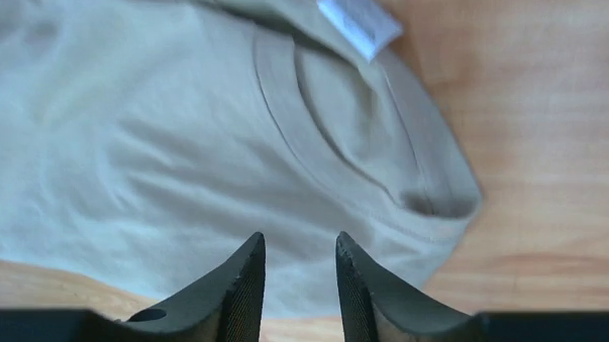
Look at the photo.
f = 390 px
The gripper's remaining advance to be level with the white label located at (370, 28) is 7 cm.
Ignoring sideways offset, the cloth located at (185, 115) is ahead of the fingertips along the gripper's pointing direction by 6 cm.
The left/right gap between the gripper fingers and the cloth located at (185, 115) measures 5 cm to the left.
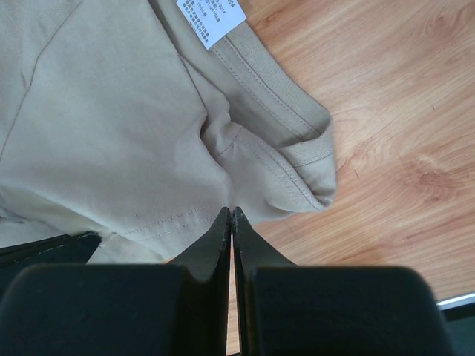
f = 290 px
The gripper's remaining advance to be level with the tan t-shirt located at (137, 130) is 7 cm.
Ignoring sideways offset, the small white label located at (211, 18) is ahead of the fingertips along the gripper's pointing direction by 9 cm.
The left/right gap between the gripper fingers and the tan t-shirt located at (137, 130) measures 6 cm to the left.
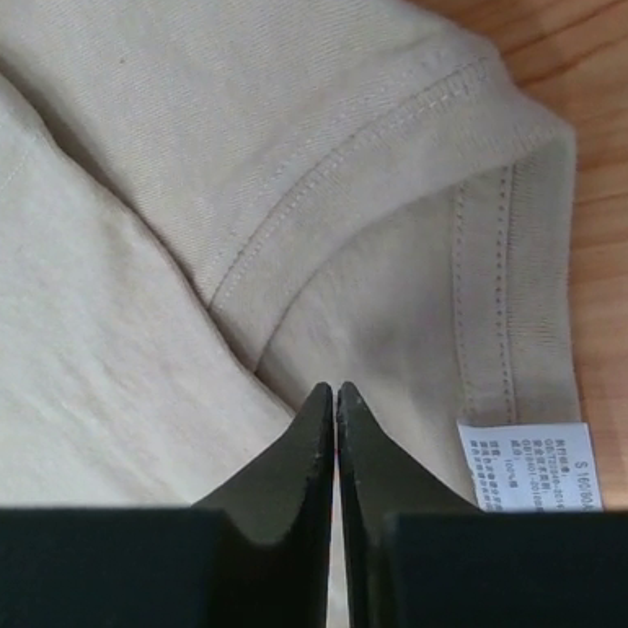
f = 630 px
The left/right gap between the gripper fingers and the small white label located at (527, 465) measures 4 cm to the right.
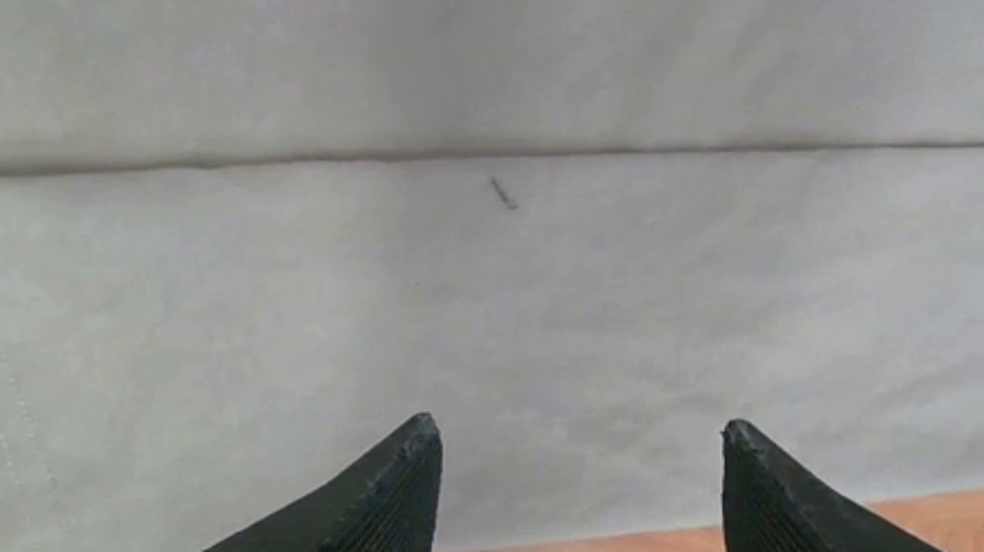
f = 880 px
The left/right gap between the gripper fingers and the cloth located at (135, 360) measures 11 cm to the left.
